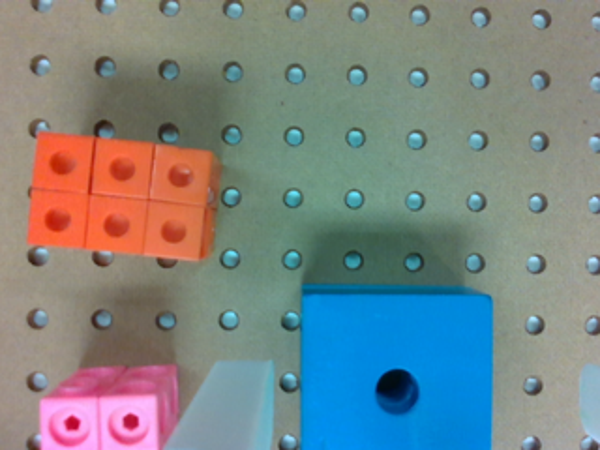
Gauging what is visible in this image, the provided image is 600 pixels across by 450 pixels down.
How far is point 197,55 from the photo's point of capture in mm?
233

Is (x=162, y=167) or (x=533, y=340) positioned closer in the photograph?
(x=162, y=167)

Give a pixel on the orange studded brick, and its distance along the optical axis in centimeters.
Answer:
(120, 192), 19.4 centimeters

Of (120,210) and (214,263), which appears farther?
(214,263)

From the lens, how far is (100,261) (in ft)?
0.769

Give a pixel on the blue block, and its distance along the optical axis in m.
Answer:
[396,368], 0.208 m

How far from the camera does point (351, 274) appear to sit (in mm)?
237

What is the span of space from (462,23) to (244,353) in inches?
6.38

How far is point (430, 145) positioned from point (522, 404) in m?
0.114

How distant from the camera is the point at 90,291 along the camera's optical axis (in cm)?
23.3

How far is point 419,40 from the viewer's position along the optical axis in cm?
23.7

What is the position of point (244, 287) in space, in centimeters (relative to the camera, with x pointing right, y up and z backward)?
(-2.3, -2.6, -23.5)

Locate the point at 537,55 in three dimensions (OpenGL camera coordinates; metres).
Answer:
(0.097, 0.070, -0.239)

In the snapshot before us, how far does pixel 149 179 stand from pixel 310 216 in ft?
0.229

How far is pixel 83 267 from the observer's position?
23.2 cm

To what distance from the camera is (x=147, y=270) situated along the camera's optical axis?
0.233 m

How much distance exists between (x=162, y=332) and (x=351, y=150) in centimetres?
10.7

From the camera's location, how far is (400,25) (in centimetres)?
23.6

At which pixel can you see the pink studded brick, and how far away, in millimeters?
[107, 411], 196 millimeters
